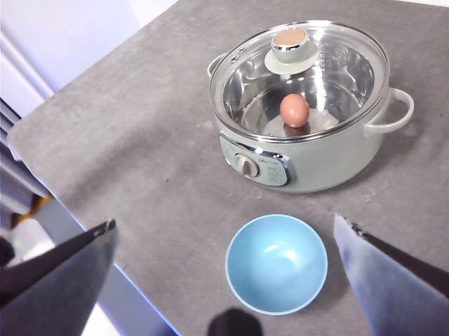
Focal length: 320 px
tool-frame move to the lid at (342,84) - right: 172 millimetres, up: 15 millimetres, forward: 384 millimetres
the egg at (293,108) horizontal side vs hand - right
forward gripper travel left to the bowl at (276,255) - 234 millimetres
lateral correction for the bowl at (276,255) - right
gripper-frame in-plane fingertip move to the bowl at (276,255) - right: 63 millimetres, down: 190 millimetres
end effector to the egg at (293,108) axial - 349 millimetres
